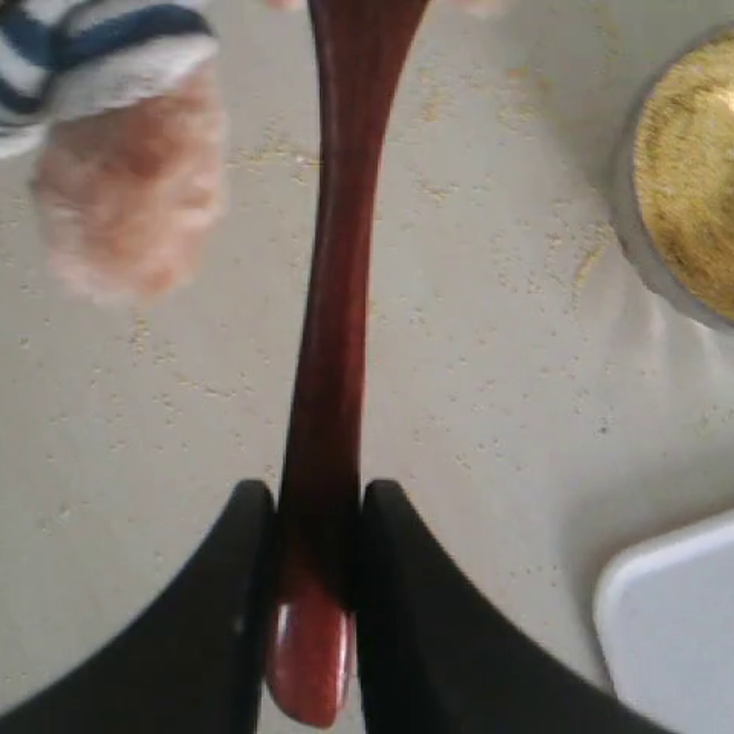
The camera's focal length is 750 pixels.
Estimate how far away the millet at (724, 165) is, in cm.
32.7
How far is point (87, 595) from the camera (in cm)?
36.7
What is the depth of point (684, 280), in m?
0.339
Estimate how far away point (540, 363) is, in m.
0.385
